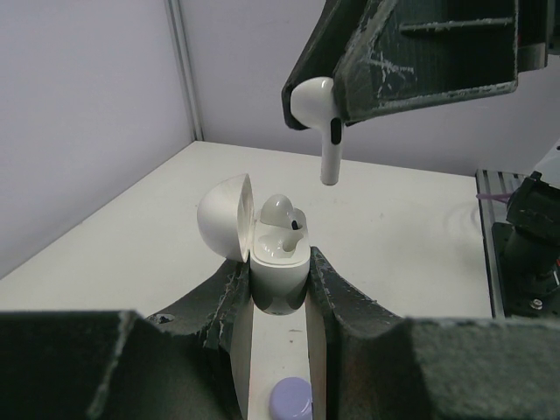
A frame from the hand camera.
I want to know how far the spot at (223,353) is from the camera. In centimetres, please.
Roughly 7.2 cm
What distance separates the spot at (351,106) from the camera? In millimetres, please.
Roughly 95 mm
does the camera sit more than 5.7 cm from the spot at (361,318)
Yes
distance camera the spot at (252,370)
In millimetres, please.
Roughly 394 mm
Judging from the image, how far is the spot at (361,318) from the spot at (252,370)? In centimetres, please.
Roughly 36.0 cm
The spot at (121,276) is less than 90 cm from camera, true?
Yes
